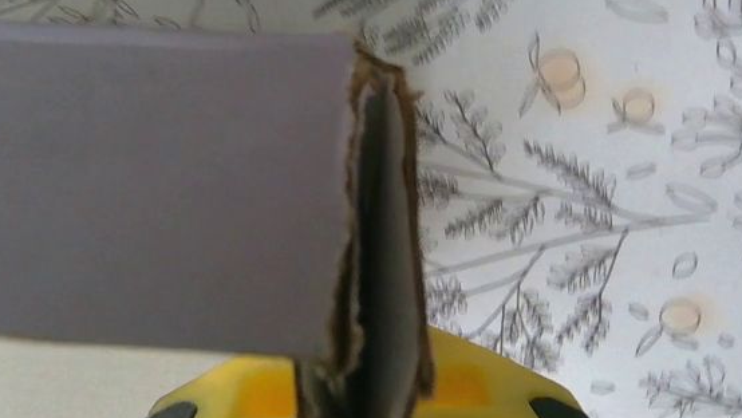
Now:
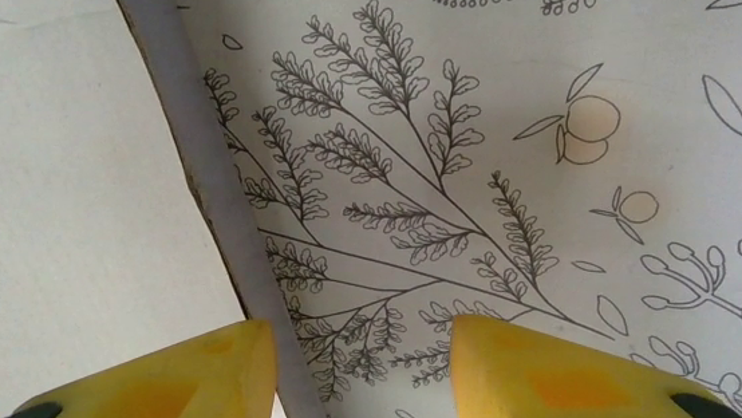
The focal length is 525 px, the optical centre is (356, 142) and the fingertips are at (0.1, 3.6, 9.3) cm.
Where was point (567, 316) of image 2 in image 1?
[657, 217]
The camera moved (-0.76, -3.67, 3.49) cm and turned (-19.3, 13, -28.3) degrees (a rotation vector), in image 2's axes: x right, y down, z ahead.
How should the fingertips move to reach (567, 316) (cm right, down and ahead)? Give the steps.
Same point in image 1: (657, 217)
Lens distortion: small
With the camera's turn undone = (657, 217) rotated by (19.3, -13, 28.3) degrees = (491, 139)
Parallax in y = 139 - 316 = -177 px
Pixels from centre = 139 - 142 = -3 px
Depth = (focal length * move down - pixels from centre * move ahead) / parallax = (525 * (-3.67) - (-3) * 3.49) / (-177) = (-1926.75 - (-10.47)) / (-177) = -1916.28 / (-177) = 10.8 cm
Right of the camera = (x - centre x) * depth / focal length = (567 - 356) * 10.8 / 525 = 4.3 cm
Down from the camera = (y - centre y) * depth / focal length = (316 - 142) * 10.8 / 525 = 3.6 cm
From the fingertips = (right, down, depth) - fingertips = (4.3, 3.6, 10.8) - (0.1, 3.6, 9.3) = (4.2, 0.0, 1.5) cm
Between the fingers? maybe
